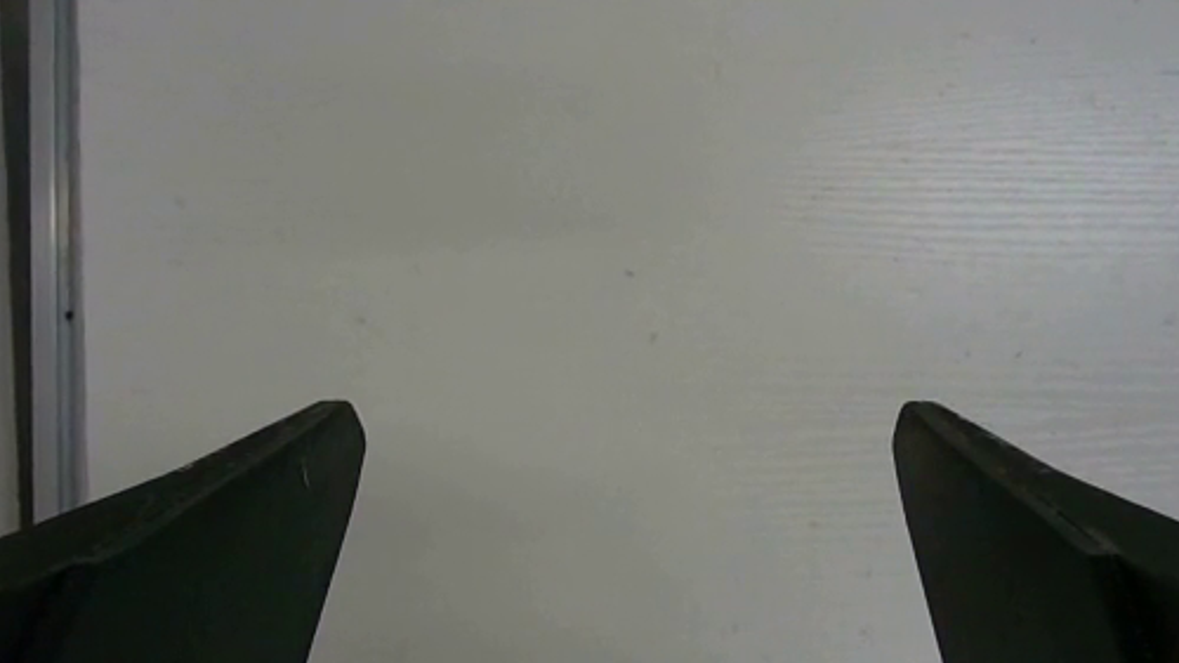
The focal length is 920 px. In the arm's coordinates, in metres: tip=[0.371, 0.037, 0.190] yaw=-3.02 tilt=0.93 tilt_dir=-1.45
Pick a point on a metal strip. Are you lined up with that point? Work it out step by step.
Metal strip: at (43, 121)
Spot straight below the gripper: (642, 392)
Error right in the image ≈ -0.242 m
Error up in the image ≈ 0.108 m
Image right, in the arm's axes = (cos(yaw), sin(yaw)) = (cos(-3.02), sin(-3.02)) = (-0.993, -0.121)
Image up, in the arm's axes = (-sin(yaw), cos(yaw)) = (0.121, -0.993)
Move = error right × image right + error up × image up = -0.242 × (-0.993, -0.121) + 0.108 × (0.121, -0.993) = (0.253, -0.078) m
Goal = tip + move = (0.371, 0.037) + (0.253, -0.078) = (0.624, -0.041) m
Length of the move = √(0.253² + (-0.078)²) = 0.265 m
Lined up (within 0.02 m)? 0.265 ≥ 0.02, so no
